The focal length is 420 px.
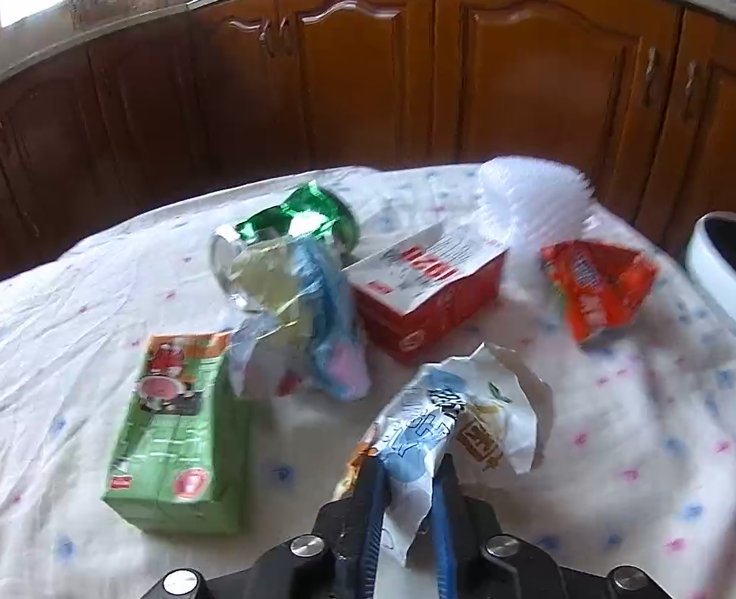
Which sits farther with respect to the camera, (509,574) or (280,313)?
(280,313)

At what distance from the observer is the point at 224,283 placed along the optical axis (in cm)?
23.4

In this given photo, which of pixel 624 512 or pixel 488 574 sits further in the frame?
pixel 624 512

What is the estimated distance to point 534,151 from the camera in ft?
2.296

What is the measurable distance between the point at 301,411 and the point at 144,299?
0.142 m

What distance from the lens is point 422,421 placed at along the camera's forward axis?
0.378 ft

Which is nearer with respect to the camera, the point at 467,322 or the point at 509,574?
the point at 509,574

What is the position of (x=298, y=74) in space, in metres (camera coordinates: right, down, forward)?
(-0.180, -0.566, 0.933)

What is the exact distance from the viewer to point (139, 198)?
1.191 m

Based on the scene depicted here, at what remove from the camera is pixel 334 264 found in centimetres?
16.7

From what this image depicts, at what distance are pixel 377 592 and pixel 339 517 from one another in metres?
0.053

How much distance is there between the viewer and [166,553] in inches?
4.81

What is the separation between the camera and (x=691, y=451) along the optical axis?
134mm

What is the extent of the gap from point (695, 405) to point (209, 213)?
363 millimetres

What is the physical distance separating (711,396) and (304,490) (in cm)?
20.5

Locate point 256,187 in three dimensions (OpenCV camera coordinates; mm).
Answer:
(-134, -137, 485)

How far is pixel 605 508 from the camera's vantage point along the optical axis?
0.125 meters
